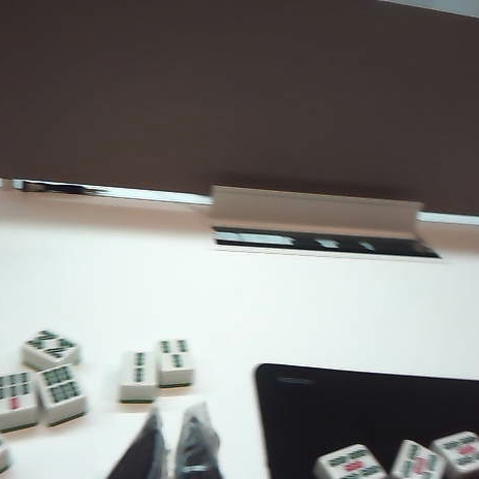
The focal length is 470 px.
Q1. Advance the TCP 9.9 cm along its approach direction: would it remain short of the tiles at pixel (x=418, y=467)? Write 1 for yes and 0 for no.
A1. 1

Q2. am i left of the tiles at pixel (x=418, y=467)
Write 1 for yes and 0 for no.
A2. 1

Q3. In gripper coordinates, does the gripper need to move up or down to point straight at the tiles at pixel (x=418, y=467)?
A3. down

